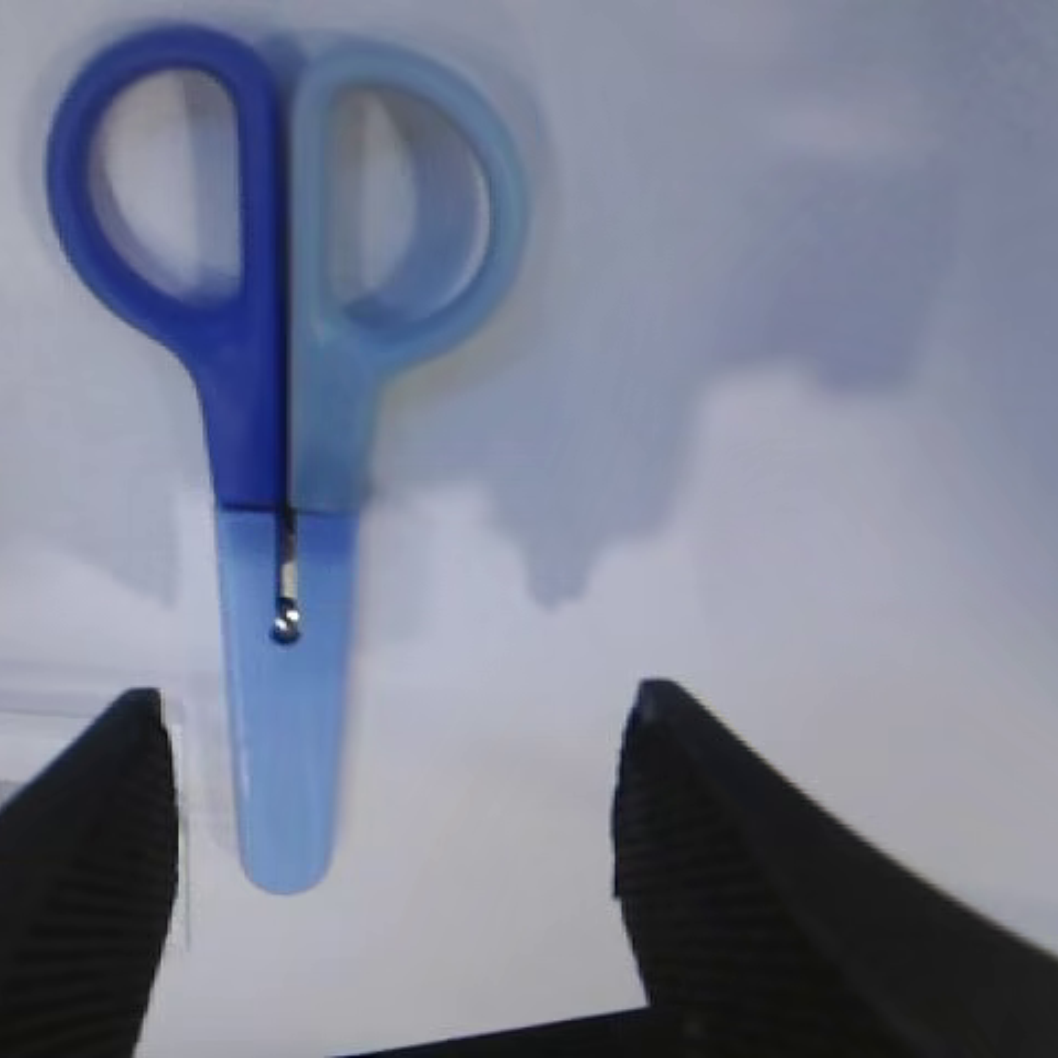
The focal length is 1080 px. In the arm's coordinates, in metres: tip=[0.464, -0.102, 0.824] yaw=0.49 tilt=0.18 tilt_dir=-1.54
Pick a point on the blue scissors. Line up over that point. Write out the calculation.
Blue scissors: pixel (289, 373)
Spot straight below the gripper: (402, 548)
Offset right in the picture ≈ -0.014 m
Offset up in the picture ≈ 0.028 m
Picture right, in the arm's axes = (cos(yaw), sin(yaw)) = (cos(0.49), sin(0.49)) = (0.882, 0.471)
Picture up, in the arm's axes = (-sin(yaw), cos(yaw)) = (-0.471, 0.882)
Move = offset right * picture right + offset up * picture up = -0.014 * (0.882, 0.471) + 0.028 * (-0.471, 0.882) = (-0.026, 0.018) m
New position = tip + move = (0.464, -0.102) + (-0.026, 0.018) = (0.438, -0.084) m
Distance to move = sqrt((-0.026)^2 + 0.018^2) = 0.032 m
Lined up to begin with (within 0.02 m)? 0.032 >= 0.02, so no
